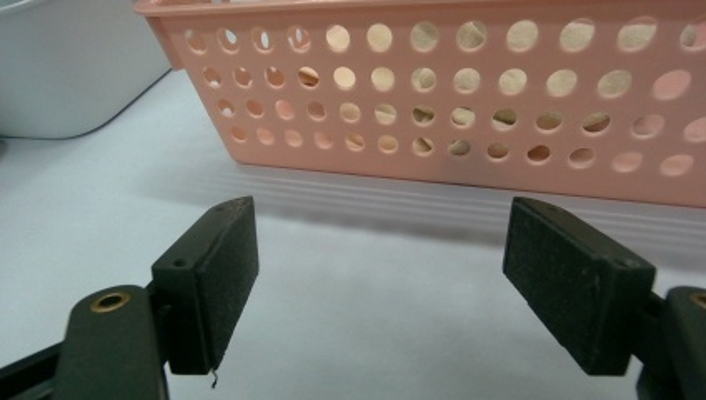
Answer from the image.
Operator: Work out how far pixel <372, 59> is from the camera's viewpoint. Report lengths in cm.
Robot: The z-distance from the camera to pixel <372, 59> is 12.8 centimeters.
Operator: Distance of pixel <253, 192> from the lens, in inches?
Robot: The distance from the camera to pixel <253, 192> is 7.1 inches.
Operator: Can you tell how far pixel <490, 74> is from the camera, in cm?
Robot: The depth of pixel <490, 74> is 12.1 centimeters.
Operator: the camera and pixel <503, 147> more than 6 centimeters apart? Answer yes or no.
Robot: Yes.
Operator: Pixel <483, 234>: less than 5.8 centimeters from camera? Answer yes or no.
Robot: No.
